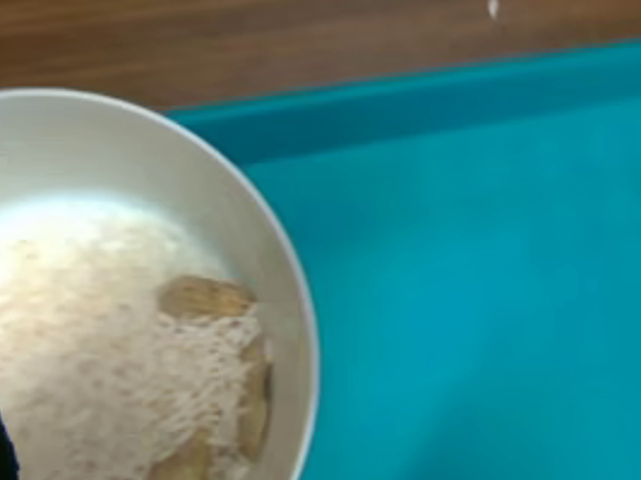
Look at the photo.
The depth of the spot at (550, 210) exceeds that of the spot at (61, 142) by 4.2 cm.
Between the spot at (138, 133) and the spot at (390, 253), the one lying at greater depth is the spot at (390, 253).
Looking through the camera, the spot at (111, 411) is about 19.4 cm away.
